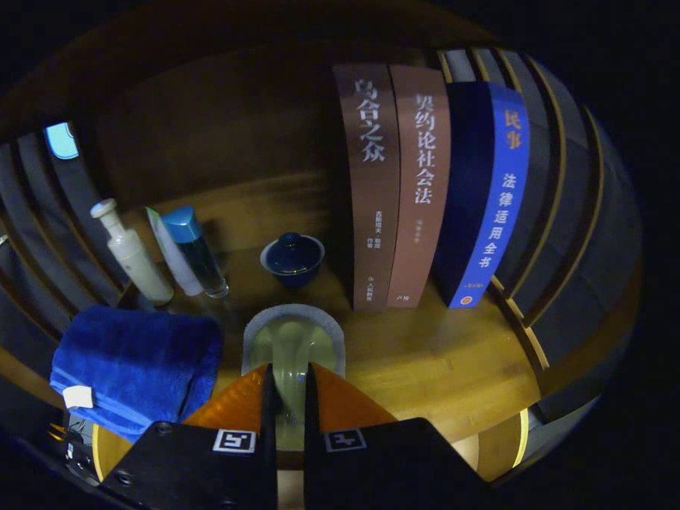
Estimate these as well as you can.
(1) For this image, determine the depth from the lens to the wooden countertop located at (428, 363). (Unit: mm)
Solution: 205
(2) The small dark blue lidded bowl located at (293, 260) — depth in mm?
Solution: 270
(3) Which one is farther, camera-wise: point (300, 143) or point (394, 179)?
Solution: point (300, 143)
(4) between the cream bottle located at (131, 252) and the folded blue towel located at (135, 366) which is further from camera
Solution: cream bottle
